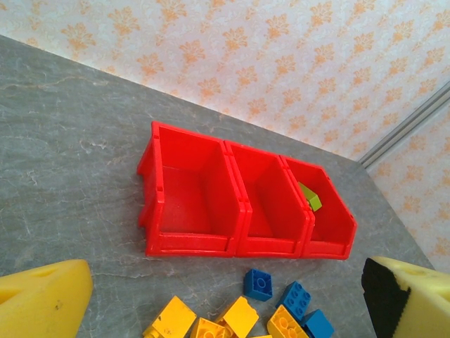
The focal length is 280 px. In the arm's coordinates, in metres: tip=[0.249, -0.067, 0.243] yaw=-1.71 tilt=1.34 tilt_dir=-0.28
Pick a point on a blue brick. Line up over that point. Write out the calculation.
Blue brick: at (314, 323)
Spot straight below the gripper: below the picture
Gap right in the picture ≈ 0.250 m
Gap up in the picture ≈ 0.091 m
Picture right, in the arm's axes = (cos(yaw), sin(yaw)) = (cos(-1.71), sin(-1.71)) = (-0.139, -0.990)
Picture up, in the arm's axes = (-sin(yaw), cos(yaw)) = (0.990, -0.139)
Move = gap right * picture right + gap up * picture up = 0.250 * (-0.139, -0.990) + 0.091 * (0.990, -0.139) = (0.055, -0.260) m
Goal = tip + move = (0.249, -0.067) + (0.055, -0.260) = (0.304, -0.327) m
Distance to move = sqrt(0.055^2 + (-0.260)^2) = 0.266 m
Lined up already (within 0.02 m)? 0.266 >= 0.02, so no
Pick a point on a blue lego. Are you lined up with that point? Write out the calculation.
Blue lego: at (256, 281)
Spot straight below the gripper: below the picture
Gap right in the picture ≈ 0.169 m
Gap up in the picture ≈ 0.132 m
Picture right, in the arm's axes = (cos(yaw), sin(yaw)) = (cos(-1.71), sin(-1.71)) = (-0.139, -0.990)
Picture up, in the arm's axes = (-sin(yaw), cos(yaw)) = (0.990, -0.139)
Move = gap right * picture right + gap up * picture up = 0.169 * (-0.139, -0.990) + 0.132 * (0.990, -0.139) = (0.107, -0.186) m
Goal = tip + move = (0.249, -0.067) + (0.107, -0.186) = (0.356, -0.253) m
Distance to move = sqrt(0.107^2 + (-0.186)^2) = 0.215 m
Lined up (within 0.02 m)? 0.215 >= 0.02, so no
